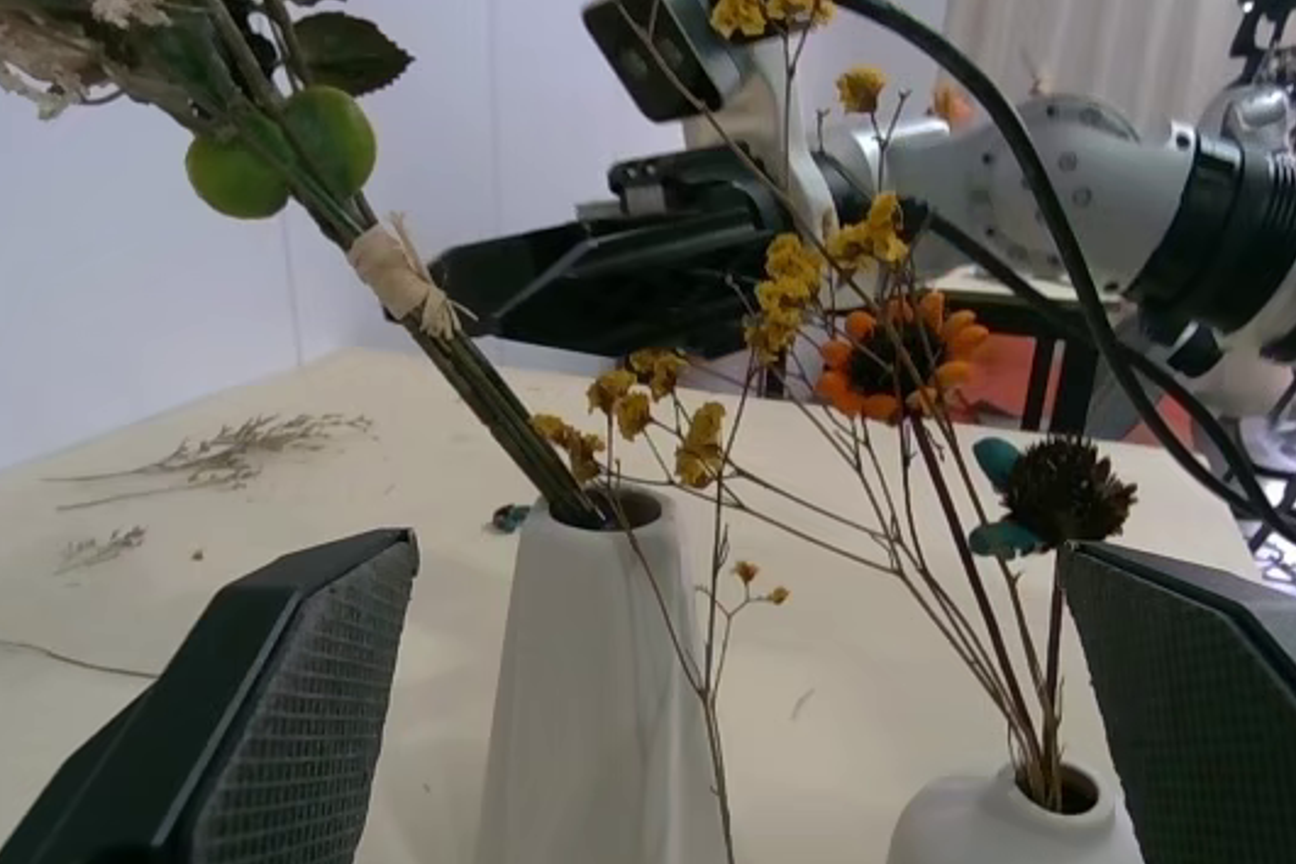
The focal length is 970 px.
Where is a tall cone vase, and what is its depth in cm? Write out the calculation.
Location: (596, 750)
Opposite edges: (489, 746), (706, 746)
Span in pixels = 706 - 489 = 217 px
Real span ~ 6.0 cm
Depth = focal length * real span / span in pixels = 970 * 6.0 / 217 = 26.8 cm
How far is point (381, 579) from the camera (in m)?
0.09
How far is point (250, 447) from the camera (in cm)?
70.1
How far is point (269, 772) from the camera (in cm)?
6.7
